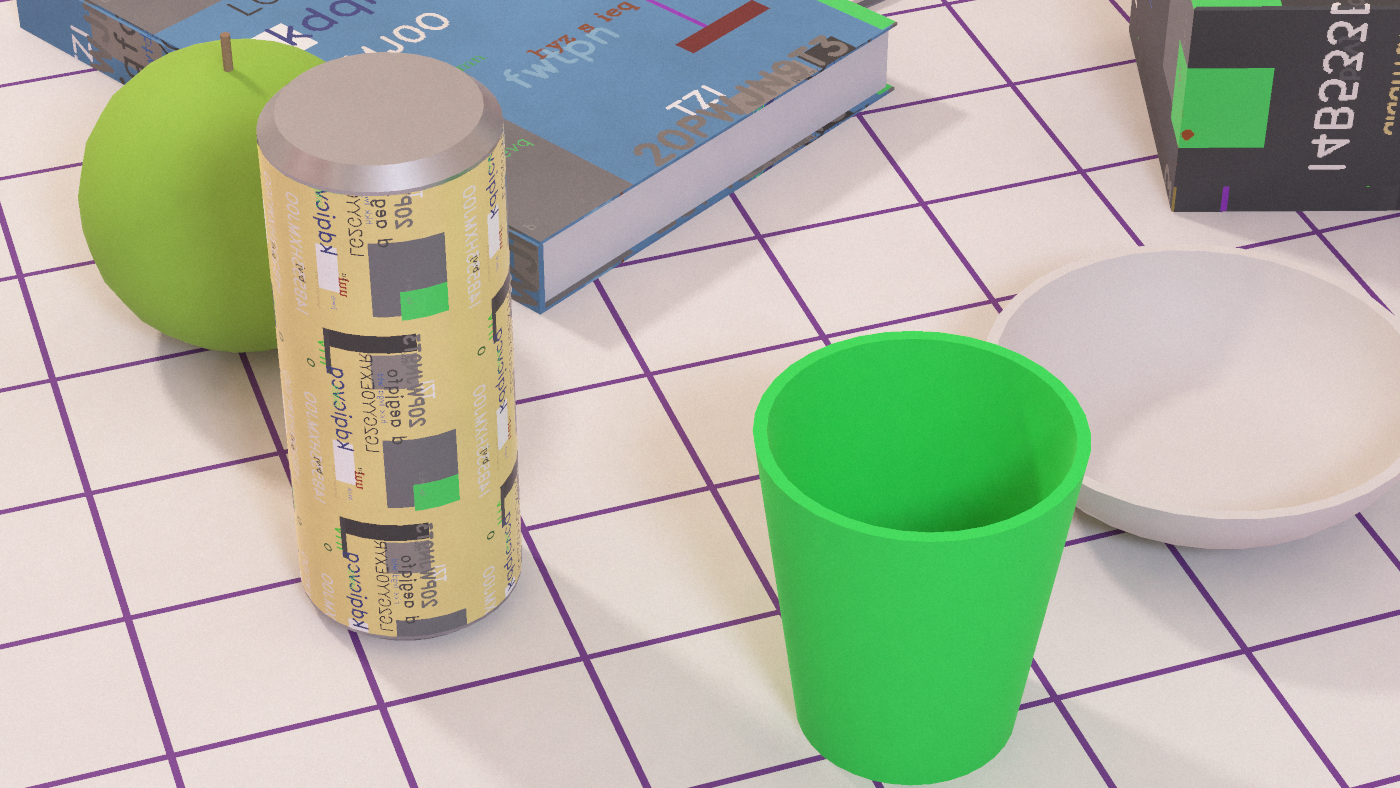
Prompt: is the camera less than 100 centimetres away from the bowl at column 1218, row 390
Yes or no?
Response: yes

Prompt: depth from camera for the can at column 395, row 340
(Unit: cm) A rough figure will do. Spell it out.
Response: sixty-eight centimetres

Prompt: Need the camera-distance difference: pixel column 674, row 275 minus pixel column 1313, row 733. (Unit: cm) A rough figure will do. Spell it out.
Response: fourteen centimetres

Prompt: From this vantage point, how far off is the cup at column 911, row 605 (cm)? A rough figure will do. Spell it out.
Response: sixty-six centimetres

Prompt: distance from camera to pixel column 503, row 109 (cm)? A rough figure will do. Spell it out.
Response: eighty-eight centimetres

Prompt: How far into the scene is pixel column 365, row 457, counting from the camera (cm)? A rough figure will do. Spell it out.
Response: seventy centimetres

